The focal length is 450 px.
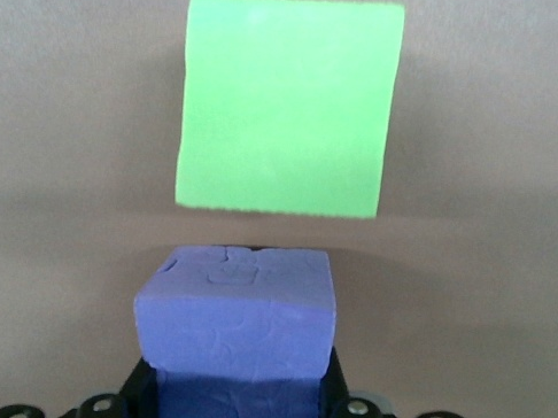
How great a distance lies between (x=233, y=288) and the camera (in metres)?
0.132

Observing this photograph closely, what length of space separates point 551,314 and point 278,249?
128 millimetres

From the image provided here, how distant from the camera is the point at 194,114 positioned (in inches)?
4.86

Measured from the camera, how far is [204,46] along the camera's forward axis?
119mm

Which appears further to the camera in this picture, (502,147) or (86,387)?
(86,387)

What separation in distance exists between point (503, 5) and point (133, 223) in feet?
0.560

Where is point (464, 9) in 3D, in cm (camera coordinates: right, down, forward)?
(7.0, -7.6, 17.0)

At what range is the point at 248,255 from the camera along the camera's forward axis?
0.169 metres

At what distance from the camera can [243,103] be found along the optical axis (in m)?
0.123

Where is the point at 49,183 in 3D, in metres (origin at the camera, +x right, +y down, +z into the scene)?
(-0.097, -0.011, 0.186)

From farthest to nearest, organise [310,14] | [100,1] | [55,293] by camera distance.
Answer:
[55,293]
[100,1]
[310,14]

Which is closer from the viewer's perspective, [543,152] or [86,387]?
[543,152]

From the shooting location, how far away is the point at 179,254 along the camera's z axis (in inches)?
6.55

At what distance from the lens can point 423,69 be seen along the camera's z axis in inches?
6.90

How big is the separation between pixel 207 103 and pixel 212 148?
12 mm

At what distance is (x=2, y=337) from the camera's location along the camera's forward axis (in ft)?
0.667

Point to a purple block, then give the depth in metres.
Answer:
[235, 329], 0.127 metres

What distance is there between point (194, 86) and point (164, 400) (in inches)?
3.69
